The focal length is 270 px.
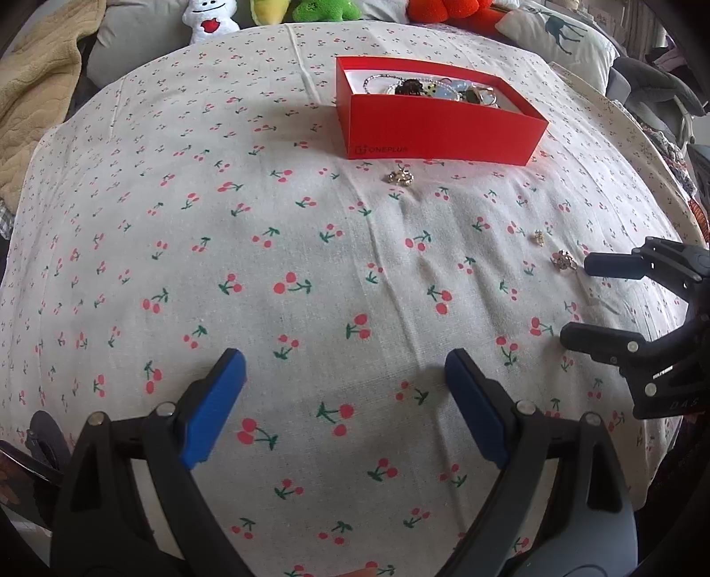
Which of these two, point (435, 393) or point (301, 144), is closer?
point (435, 393)

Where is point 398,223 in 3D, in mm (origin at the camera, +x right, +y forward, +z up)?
(33, 159, 33)

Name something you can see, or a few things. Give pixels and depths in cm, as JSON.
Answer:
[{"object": "cherry-print cloth", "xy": [311, 266], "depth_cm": 14.1}]

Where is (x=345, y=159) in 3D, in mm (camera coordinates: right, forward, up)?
(2, 189, 89)

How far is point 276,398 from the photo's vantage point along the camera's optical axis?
10.8 cm

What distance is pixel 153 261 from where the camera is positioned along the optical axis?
13.9cm

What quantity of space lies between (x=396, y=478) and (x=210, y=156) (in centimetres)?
24.2

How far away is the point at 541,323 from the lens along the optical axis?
0.126 m

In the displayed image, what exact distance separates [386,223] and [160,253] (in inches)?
5.52

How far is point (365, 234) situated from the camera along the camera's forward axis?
15.2 cm

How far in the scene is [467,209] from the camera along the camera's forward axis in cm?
16.7

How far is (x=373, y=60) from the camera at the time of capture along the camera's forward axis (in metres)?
0.188

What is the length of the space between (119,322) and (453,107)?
0.854 ft

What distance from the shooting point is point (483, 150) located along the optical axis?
0.191 metres

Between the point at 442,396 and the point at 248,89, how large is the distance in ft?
1.092

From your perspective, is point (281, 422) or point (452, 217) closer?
point (281, 422)

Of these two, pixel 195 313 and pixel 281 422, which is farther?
pixel 195 313

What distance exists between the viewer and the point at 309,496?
0.280 ft
